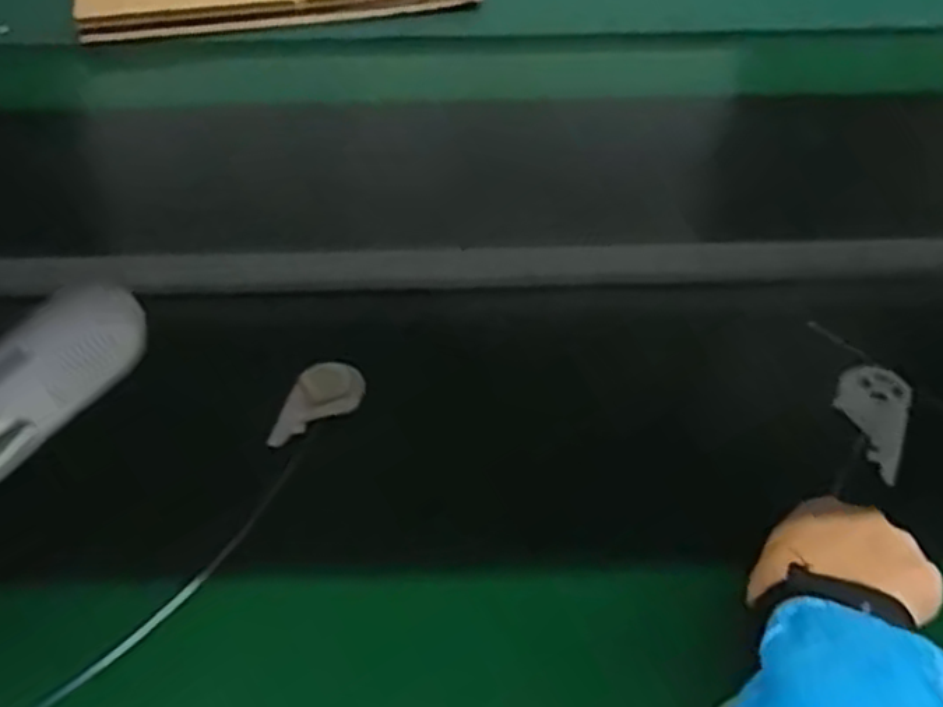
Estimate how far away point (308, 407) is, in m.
0.617
